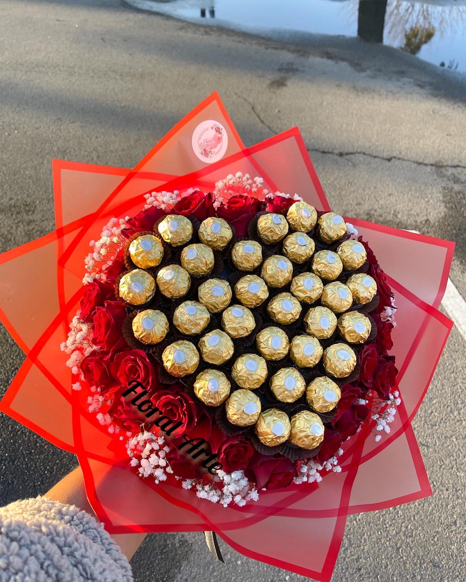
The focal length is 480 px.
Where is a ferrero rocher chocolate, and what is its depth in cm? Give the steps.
Position in the image: (243, 408)
Opposite edges: (241, 426), (243, 389)
Span in the image = sqrt((243 - 241)^2 + (426 - 389)^2) = 37 px
Actual span ≈ 3.0 cm
Depth = focal length * actual span / span in the image = 480 * 3.0 / 37 = 38.9 cm
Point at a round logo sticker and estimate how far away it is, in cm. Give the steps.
Position in the image: (209, 141)
Opposite edges: (209, 119), (209, 163)
Span in the image = 163 - 119 = 44 px
Actual span ≈ 5.0 cm
Depth = focal length * actual span / span in the image = 480 * 5.0 / 44 = 54.5 cm
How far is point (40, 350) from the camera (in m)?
0.456
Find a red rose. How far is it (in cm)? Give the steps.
Position in the image: (271, 471)
Opposite edges: (248, 471), (296, 473)
Span in the image = sqrt((296 - 248)^2 + (473 - 471)^2) = 48 px
Actual span ≈ 4.1 cm
Depth = focal length * actual span / span in the image = 480 * 4.1 / 48 = 41.0 cm
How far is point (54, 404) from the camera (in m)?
0.447
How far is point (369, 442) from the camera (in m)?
0.476
